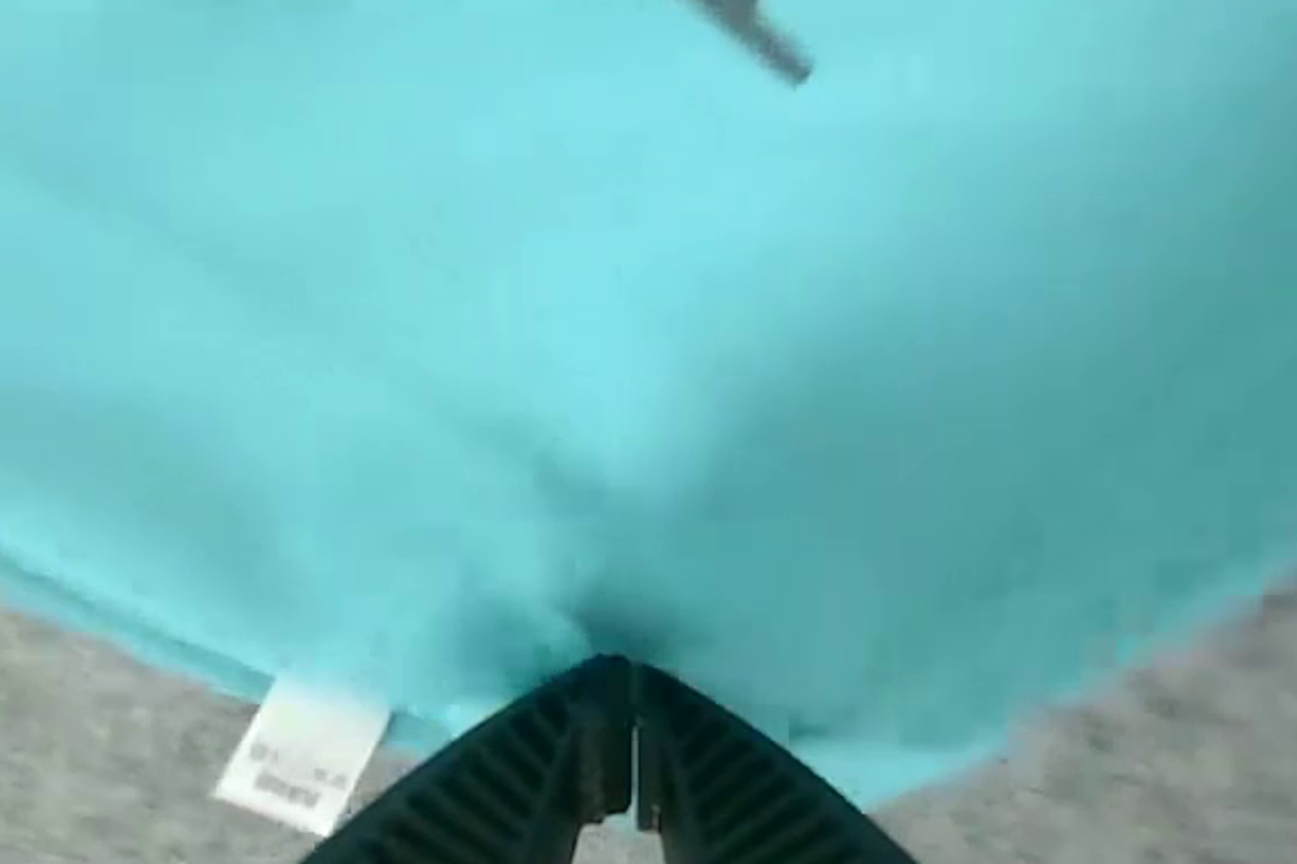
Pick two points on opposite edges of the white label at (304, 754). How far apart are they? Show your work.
Real size ~ 1.9 cm
Edges: (251, 724), (356, 783)
Apparent size = sqrt((356 - 251)**2 + (783 - 724)**2) = 120 px
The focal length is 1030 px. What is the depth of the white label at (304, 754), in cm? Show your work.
Depth = focal length * real size / apparent size = 1030 * 1.9 / 120 = 16.3 cm
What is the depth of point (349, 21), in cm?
11.2
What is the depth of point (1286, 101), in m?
0.11
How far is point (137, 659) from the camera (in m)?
0.16
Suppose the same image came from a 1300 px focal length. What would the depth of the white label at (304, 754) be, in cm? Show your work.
Depth = focal length * real size / apparent size = 1300 * 1.9 / 120 = 20.6 cm
